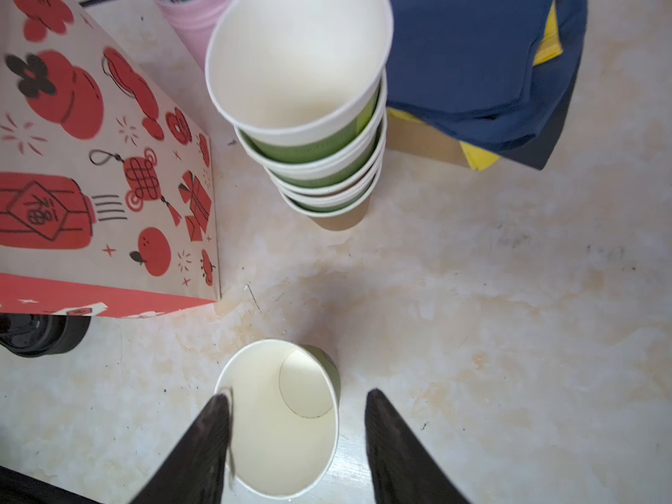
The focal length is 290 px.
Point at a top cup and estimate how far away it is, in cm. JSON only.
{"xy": [297, 56], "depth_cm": 16.9}
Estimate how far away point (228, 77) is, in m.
0.150
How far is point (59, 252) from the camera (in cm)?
16.9
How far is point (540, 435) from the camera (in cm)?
23.1
